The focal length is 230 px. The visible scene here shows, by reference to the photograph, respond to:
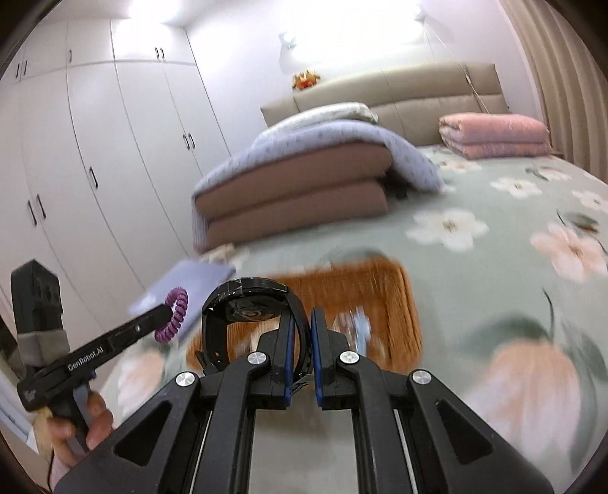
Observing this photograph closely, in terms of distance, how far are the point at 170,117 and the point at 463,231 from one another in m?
1.88

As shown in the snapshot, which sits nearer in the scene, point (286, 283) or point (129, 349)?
point (286, 283)

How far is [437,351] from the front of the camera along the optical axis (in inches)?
8.98

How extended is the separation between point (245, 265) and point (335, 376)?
56.6 centimetres

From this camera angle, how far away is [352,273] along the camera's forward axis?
33.7 centimetres

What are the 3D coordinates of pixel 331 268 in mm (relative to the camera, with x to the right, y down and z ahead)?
(42, 23, 348)

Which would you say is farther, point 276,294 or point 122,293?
point 122,293

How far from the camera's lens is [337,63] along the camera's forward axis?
1341 millimetres

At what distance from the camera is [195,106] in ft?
5.11

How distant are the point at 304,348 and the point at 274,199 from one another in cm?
61.3

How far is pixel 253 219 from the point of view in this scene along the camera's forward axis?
0.70 metres

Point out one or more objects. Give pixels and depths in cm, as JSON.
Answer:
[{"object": "basket", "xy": [395, 304], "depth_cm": 27.3}, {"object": "black watch", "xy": [247, 308], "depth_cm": 12.7}]

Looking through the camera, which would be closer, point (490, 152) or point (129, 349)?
point (129, 349)

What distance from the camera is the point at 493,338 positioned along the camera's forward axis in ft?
0.66

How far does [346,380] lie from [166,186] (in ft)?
5.32

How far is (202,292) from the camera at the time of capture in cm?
51.1

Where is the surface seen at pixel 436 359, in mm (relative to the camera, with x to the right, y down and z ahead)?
(156, 124, 220)

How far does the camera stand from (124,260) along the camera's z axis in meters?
1.00
